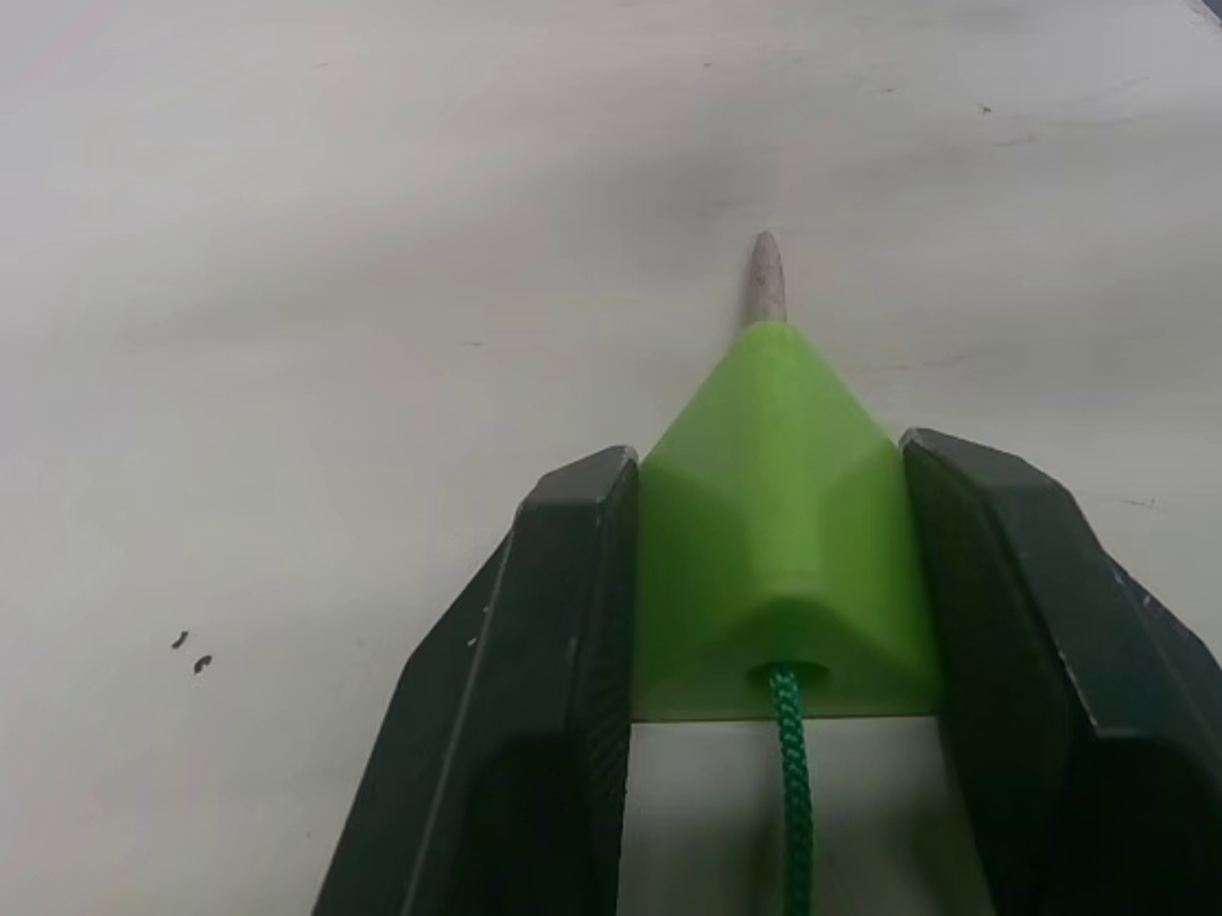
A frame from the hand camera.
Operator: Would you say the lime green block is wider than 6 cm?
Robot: No.
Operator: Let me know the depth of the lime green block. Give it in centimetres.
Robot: ~7.4 cm.
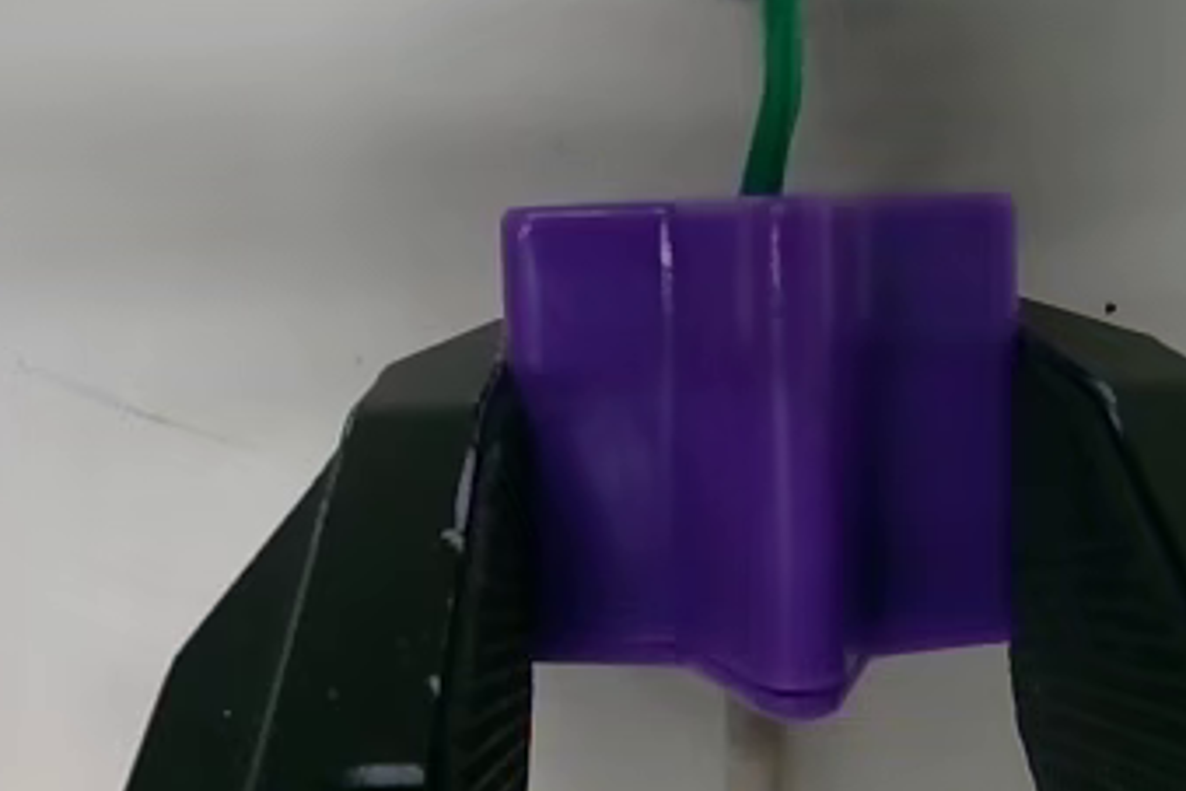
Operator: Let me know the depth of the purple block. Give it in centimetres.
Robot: ~7.9 cm.
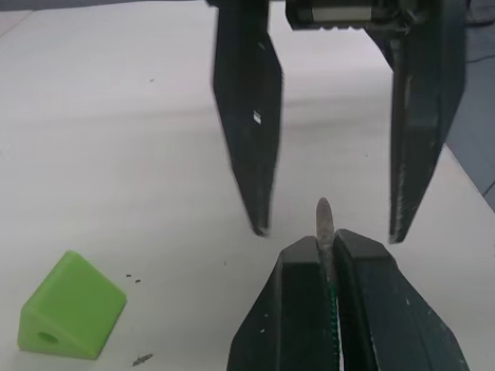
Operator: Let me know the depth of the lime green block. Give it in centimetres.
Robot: ~14.8 cm.
